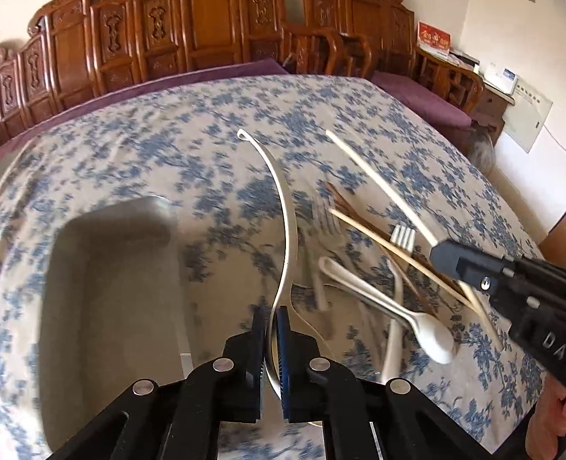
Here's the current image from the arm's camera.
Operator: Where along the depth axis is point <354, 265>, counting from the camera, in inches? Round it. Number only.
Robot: 9
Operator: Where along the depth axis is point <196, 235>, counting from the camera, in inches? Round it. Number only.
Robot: 10
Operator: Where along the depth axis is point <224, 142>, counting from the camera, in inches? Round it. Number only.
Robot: 14
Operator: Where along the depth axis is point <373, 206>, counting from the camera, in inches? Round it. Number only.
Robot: 11
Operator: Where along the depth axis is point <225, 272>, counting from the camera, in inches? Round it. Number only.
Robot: 9
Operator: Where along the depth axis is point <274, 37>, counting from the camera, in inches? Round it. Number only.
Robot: 39
